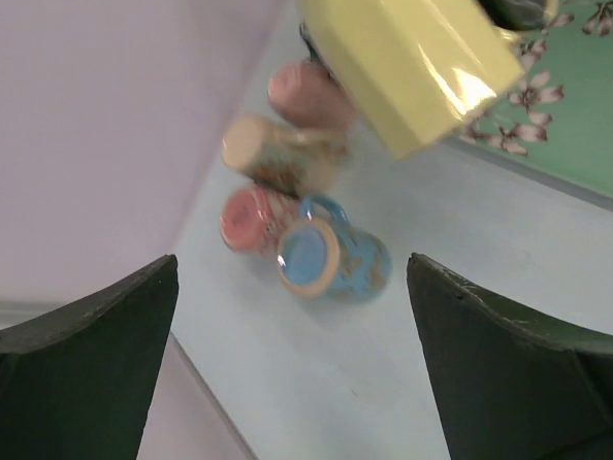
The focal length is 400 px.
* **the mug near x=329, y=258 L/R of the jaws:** right
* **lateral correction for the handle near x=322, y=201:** right
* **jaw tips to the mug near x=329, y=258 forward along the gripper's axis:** 13.8 cm
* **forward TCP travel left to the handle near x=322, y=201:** 24.5 cm
